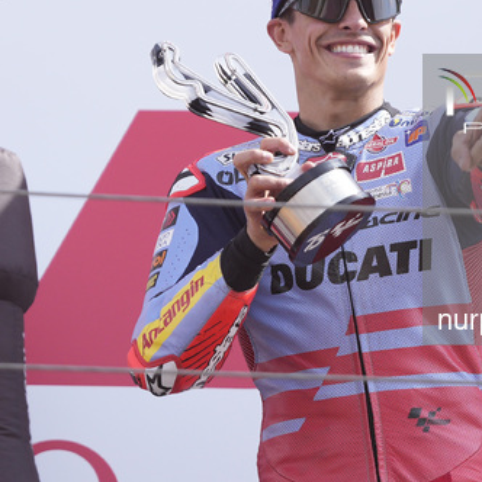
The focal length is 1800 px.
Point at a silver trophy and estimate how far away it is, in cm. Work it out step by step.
Location: (264, 118)
Endpoints: (166, 42), (346, 237)
Size in the image = √((346 - 166)² + (237 - 42)²) = 265 px
Real size ≈ 31.5 cm
Distance from the camera = focal length · real size / size in the image = 1800 · 31.5 / 265 = 214.0 cm
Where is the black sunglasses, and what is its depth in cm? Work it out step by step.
Location: (338, 0)
Endpoints: (286, 0), (401, 0)
Size in the image = 401 - 286 = 115 px
Real size ≈ 15.5 cm
Distance from the camera = focal length · real size / size in the image = 1800 · 15.5 / 115 = 242.6 cm
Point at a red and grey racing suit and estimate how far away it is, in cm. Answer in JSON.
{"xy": [347, 308], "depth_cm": 232.8}
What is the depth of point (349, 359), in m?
2.311
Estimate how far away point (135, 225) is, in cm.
293.9
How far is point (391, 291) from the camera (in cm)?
233.9
